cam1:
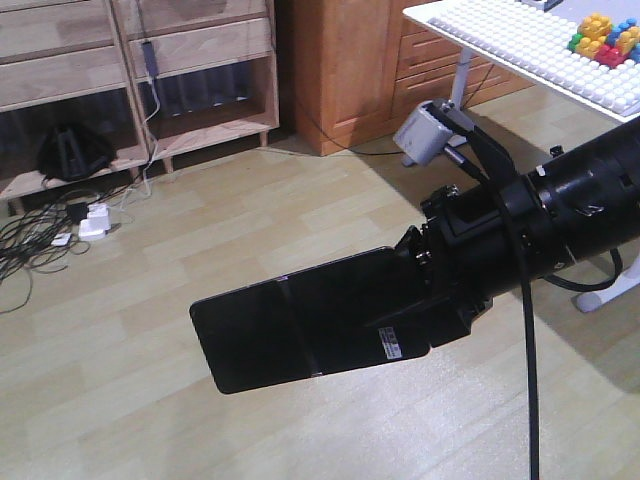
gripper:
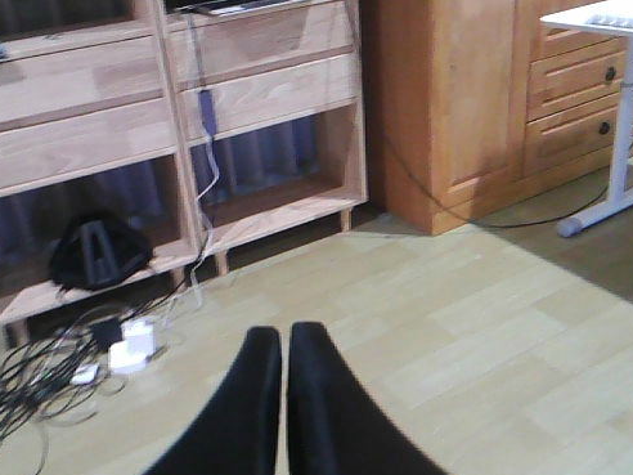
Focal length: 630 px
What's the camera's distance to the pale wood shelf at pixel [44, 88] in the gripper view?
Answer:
1.47m
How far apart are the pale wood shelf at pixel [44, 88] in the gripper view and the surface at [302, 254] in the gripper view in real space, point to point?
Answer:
0.92m
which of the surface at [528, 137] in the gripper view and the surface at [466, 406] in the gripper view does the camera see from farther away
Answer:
the surface at [528, 137] in the gripper view
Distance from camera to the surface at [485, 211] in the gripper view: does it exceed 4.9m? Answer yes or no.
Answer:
no
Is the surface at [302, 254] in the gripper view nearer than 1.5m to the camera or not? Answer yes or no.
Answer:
no
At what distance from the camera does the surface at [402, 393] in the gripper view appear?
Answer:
1.46m
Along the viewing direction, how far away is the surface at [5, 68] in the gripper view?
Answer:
1.41m
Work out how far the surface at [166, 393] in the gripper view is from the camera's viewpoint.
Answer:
1.52m
